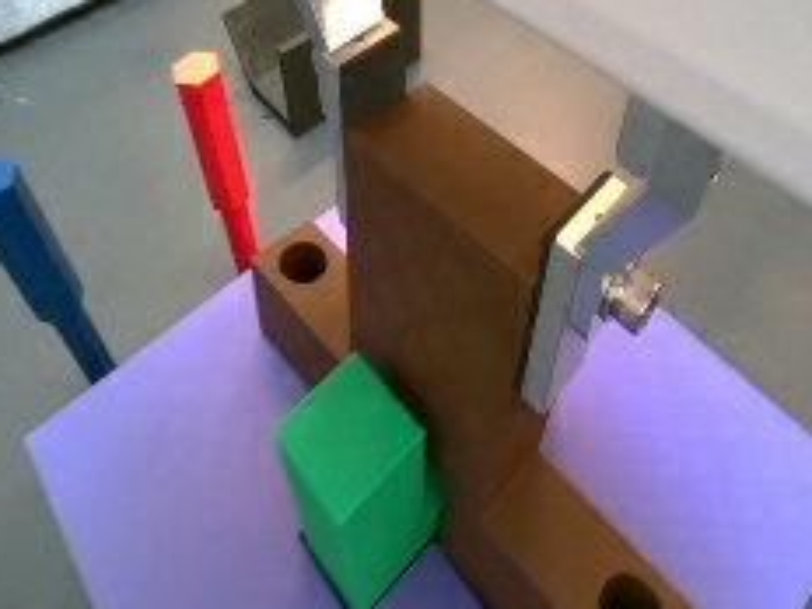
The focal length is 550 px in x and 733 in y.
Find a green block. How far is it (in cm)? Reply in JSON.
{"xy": [369, 502], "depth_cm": 14.3}
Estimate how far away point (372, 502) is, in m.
0.14
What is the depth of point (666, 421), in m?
0.21
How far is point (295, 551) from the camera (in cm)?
19.3
